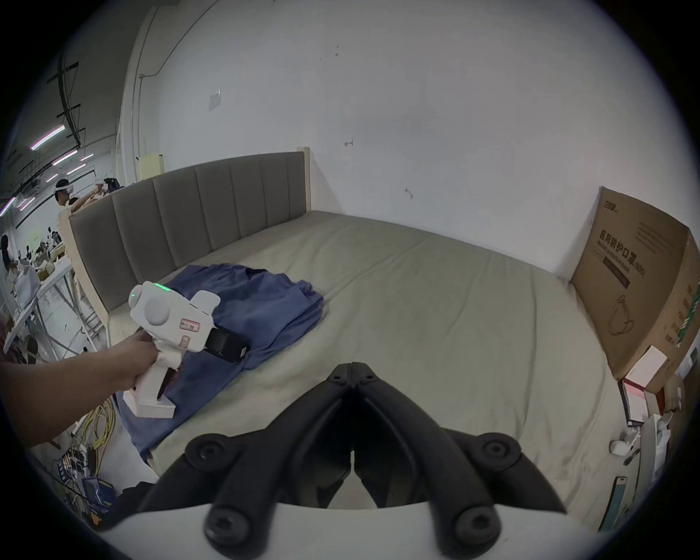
Relative to pixel [362, 249], pixel [295, 217] is further back by 37 cm.
Between pixel [327, 319] and pixel [446, 206], the one that comes first in depth is pixel [327, 319].
A string stretched from pixel [362, 249] to pixel [295, 217] would measure 57 cm.
Measured in 3D, the distance from pixel [431, 339] to pixel [327, 319] is 22 cm.
Comparing pixel [431, 339] and pixel [367, 245], the more distant object is pixel [367, 245].
